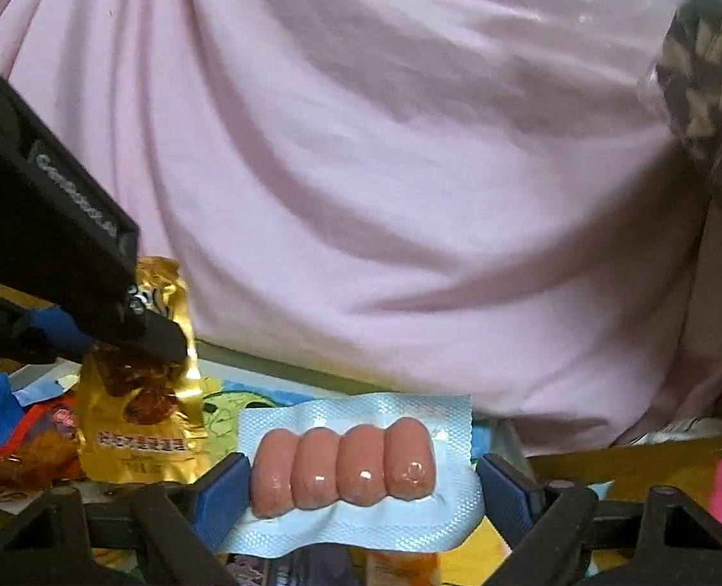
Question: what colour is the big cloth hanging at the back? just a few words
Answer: pale pink

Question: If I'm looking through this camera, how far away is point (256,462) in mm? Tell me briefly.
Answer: Depth: 130 mm.

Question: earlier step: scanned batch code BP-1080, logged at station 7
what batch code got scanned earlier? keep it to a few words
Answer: BP-1080

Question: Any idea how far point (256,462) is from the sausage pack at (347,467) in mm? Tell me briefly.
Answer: About 27 mm.

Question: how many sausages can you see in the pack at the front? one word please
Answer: four

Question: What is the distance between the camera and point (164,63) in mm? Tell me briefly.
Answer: Point (164,63) sits about 430 mm away.

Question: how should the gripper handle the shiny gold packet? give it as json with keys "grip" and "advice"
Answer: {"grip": "gentle", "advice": "pinch it lightly and lift slowly so the thin wrapper doesn't tear"}

